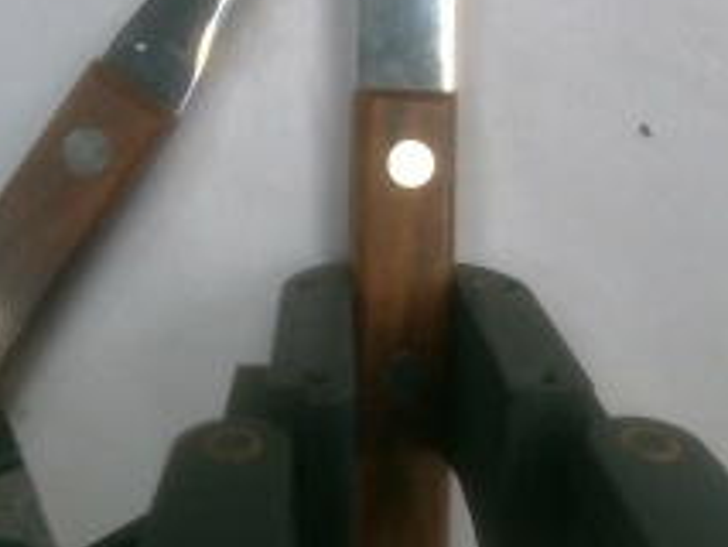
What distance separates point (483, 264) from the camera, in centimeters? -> Roughly 11.6cm.
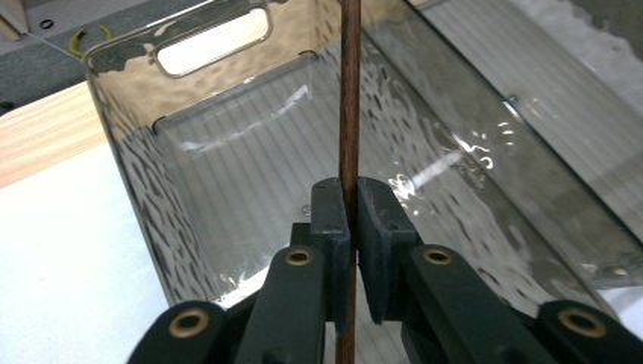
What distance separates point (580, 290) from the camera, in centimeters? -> Roughly 12.9cm.
